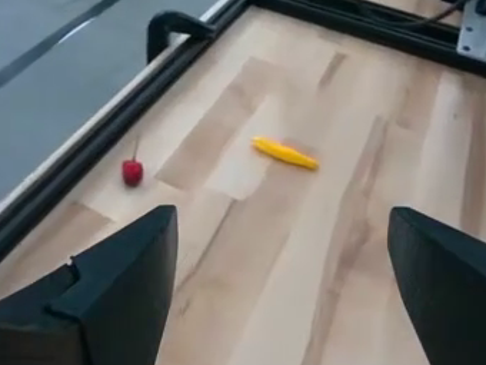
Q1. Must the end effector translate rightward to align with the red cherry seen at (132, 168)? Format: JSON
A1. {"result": false}

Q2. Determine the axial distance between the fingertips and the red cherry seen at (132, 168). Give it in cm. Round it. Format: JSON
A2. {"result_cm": 28}

